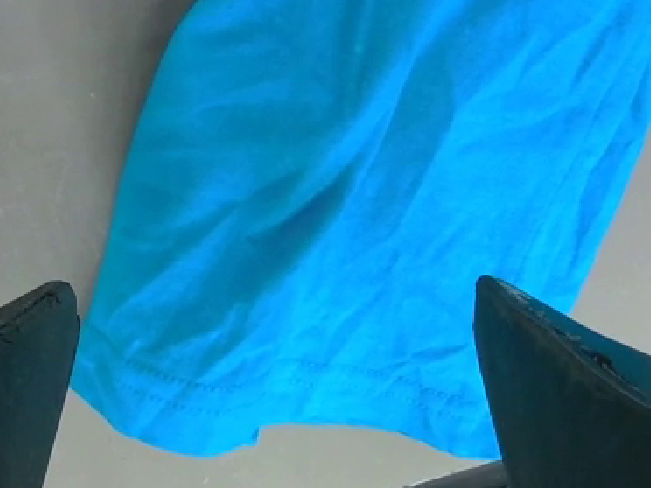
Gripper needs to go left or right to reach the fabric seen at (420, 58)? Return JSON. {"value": "right"}
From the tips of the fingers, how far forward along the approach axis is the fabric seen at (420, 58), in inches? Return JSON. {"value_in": 2.7}
